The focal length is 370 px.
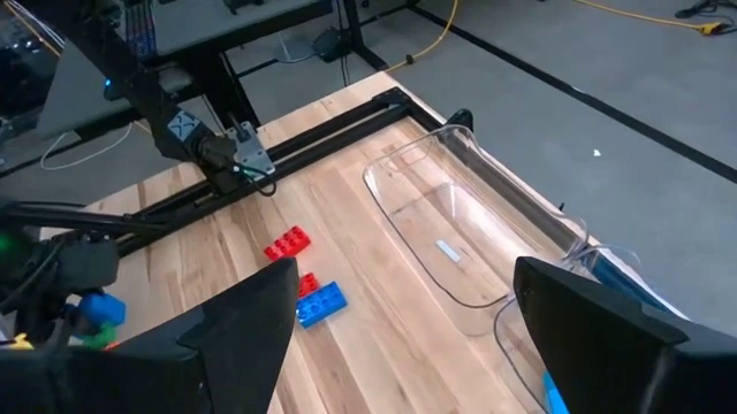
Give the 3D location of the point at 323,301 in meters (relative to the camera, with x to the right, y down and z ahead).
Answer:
(-0.068, 0.123, 0.490)

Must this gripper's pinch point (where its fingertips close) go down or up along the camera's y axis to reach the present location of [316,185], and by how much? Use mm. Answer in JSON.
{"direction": "up", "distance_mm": 58}

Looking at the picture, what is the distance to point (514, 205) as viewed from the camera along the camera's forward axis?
0.56 meters

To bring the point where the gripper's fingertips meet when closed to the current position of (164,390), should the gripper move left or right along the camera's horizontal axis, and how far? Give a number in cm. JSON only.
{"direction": "left", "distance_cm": 3.9}

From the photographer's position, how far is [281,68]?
2.75 m

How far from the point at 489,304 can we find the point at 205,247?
0.45 metres

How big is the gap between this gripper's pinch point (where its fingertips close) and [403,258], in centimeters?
43.1

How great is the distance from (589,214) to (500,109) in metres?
0.80

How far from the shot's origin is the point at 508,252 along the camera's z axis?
0.51 metres

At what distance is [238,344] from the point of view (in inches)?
2.78

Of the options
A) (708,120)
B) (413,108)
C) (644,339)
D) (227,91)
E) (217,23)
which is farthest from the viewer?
(708,120)

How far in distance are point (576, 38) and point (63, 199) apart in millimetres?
3343

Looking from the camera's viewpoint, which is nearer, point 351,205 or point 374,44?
point 351,205

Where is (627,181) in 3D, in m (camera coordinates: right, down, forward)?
(1.117, -0.120, 1.653)

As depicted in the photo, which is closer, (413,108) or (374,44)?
(413,108)

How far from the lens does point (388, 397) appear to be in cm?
42.2

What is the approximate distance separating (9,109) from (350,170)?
3.32 m

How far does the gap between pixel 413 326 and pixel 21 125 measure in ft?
11.46

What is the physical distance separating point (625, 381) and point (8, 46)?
391.7cm

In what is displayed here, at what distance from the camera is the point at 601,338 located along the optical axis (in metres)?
0.07

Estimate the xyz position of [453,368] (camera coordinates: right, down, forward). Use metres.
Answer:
(0.089, 0.185, 0.430)

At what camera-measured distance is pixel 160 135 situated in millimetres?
537

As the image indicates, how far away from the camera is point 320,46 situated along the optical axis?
2.81 meters

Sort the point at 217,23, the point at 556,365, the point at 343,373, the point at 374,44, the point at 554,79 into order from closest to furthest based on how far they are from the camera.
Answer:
the point at 556,365 < the point at 343,373 < the point at 217,23 < the point at 554,79 < the point at 374,44

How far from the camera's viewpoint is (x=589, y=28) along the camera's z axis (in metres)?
2.51

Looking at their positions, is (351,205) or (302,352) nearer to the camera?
(302,352)

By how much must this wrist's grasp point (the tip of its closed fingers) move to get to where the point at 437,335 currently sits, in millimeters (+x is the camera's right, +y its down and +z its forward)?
(65, 137, 348)
